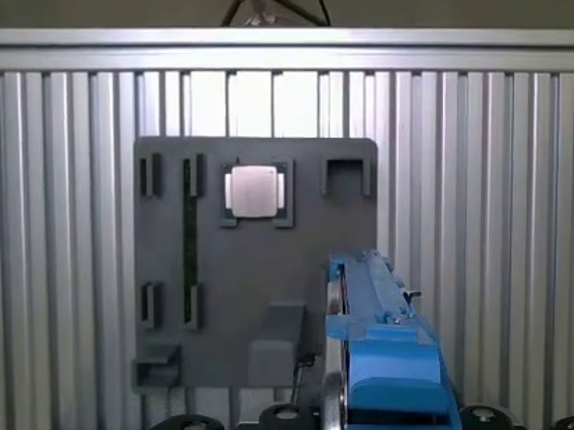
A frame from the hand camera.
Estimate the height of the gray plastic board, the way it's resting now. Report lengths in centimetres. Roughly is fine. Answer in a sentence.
It stands 14cm high.

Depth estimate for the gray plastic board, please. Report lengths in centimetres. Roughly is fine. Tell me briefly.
Estimated at 46cm.

